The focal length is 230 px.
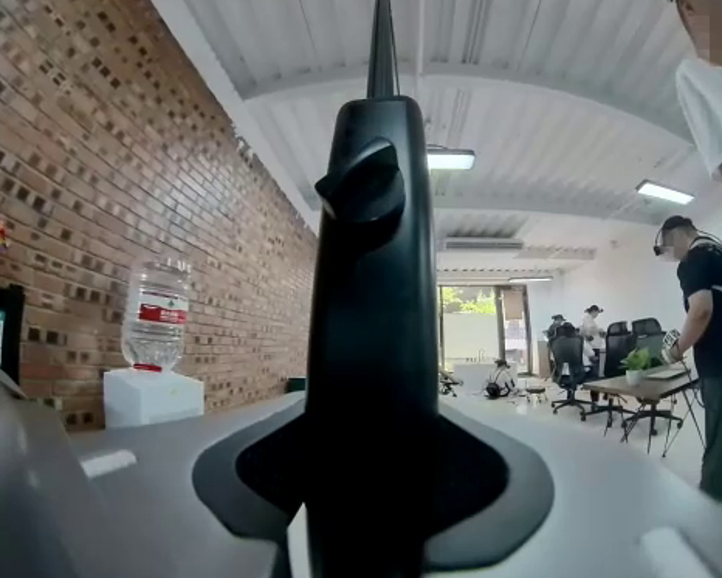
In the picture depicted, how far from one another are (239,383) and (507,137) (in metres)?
2.832

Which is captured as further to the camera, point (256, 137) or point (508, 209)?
point (508, 209)

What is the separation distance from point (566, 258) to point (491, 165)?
2650 mm

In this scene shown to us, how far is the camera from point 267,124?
1.590 m

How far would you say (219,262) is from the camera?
1.271 metres

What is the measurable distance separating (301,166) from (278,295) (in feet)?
4.317

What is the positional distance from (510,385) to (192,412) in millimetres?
3891

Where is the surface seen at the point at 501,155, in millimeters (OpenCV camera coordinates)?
(1308, -1268, 1793)

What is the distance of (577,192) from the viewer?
2010 millimetres

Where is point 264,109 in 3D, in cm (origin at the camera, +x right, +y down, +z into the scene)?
(-72.2, -128.2, 138.0)

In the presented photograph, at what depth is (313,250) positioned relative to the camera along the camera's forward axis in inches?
108.46

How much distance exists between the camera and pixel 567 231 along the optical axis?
8.999 feet

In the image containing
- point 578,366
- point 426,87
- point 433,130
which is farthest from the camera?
point 578,366

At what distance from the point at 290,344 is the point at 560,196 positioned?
3.490 meters

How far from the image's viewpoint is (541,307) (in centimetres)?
342.2

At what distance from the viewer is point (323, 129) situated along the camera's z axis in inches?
68.22

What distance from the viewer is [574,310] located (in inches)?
122.10

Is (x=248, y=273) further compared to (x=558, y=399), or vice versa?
(x=558, y=399)

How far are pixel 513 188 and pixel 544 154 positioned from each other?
0.588m

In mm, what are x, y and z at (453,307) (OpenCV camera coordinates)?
(1471, 303, 3550)

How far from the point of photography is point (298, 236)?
2331 mm

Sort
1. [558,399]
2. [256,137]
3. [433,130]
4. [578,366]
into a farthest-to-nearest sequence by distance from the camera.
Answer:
[558,399], [578,366], [433,130], [256,137]

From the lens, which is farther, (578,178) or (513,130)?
(578,178)
